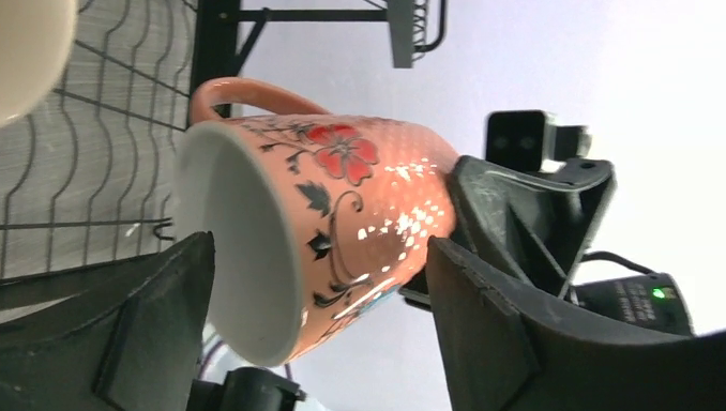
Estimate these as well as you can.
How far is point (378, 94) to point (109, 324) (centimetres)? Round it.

My estimate is 62 centimetres.

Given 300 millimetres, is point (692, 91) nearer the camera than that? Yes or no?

no

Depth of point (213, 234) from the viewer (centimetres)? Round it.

Approximately 15 centimetres.

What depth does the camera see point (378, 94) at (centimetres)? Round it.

That's 67 centimetres.

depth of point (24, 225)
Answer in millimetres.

Close to 294 millimetres.

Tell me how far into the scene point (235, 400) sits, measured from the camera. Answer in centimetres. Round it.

I'd say 44 centimetres.

